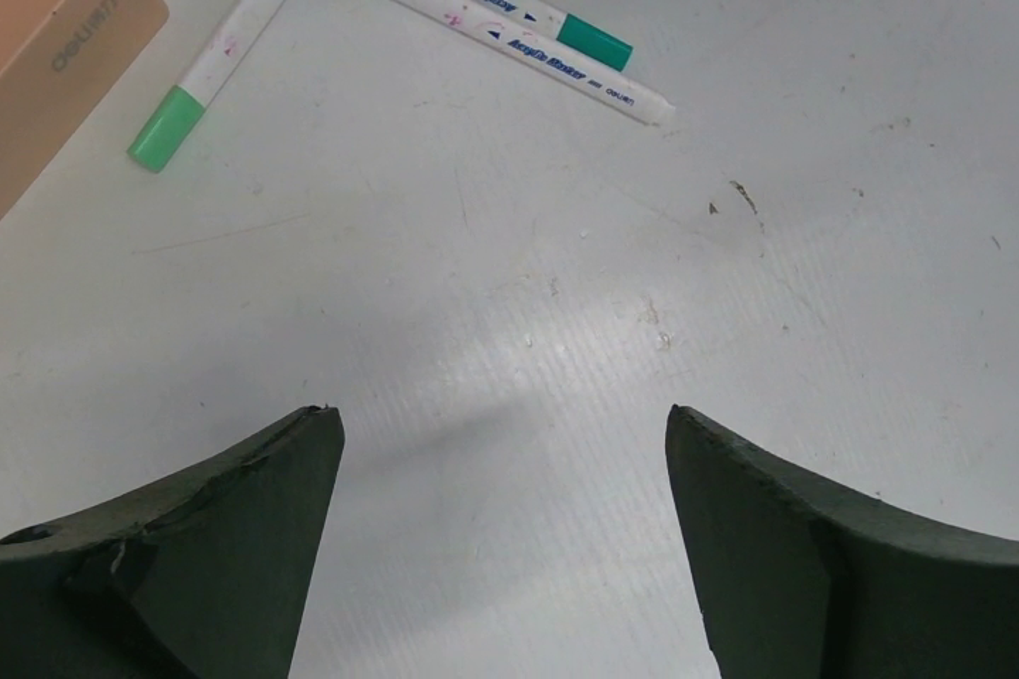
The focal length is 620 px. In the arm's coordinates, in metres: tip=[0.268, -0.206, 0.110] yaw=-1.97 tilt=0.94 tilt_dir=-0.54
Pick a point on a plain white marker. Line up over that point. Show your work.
Plain white marker: pixel (521, 48)
Going straight down, the gripper lands at: (457, 404)
Error right in the image ≈ 0.024 m
Error up in the image ≈ 0.144 m
Image right, in the arm's axes = (cos(yaw), sin(yaw)) = (cos(-1.97), sin(-1.97)) = (-0.389, -0.921)
Image up, in the arm's axes = (-sin(yaw), cos(yaw)) = (0.921, -0.389)
Move = error right × image right + error up × image up = 0.024 × (-0.389, -0.921) + 0.144 × (0.921, -0.389) = (0.123, -0.078) m
Target = tip + move = (0.268, -0.206) + (0.123, -0.078) = (0.391, -0.284) m
Length of the move = √(0.123² + (-0.078)²) = 0.146 m
Lined up before the move (within 0.02 m)? 0.146 ≥ 0.02, so no
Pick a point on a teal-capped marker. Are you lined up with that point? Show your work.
Teal-capped marker: pixel (609, 48)
Going straight down, the gripper lands at: (457, 404)
Error right in the image ≈ 0.060 m
Error up in the image ≈ 0.144 m
Image right, in the arm's axes = (cos(yaw), sin(yaw)) = (cos(-1.97), sin(-1.97)) = (-0.389, -0.921)
Image up, in the arm's axes = (-sin(yaw), cos(yaw)) = (0.921, -0.389)
Move = error right × image right + error up × image up = 0.060 × (-0.389, -0.921) + 0.144 × (0.921, -0.389) = (0.109, -0.111) m
Target = tip + move = (0.268, -0.206) + (0.109, -0.111) = (0.377, -0.317) m
Length of the move = √(0.109² + (-0.111)²) = 0.156 m
Lined up (within 0.02 m)? 0.156 ≥ 0.02, so no
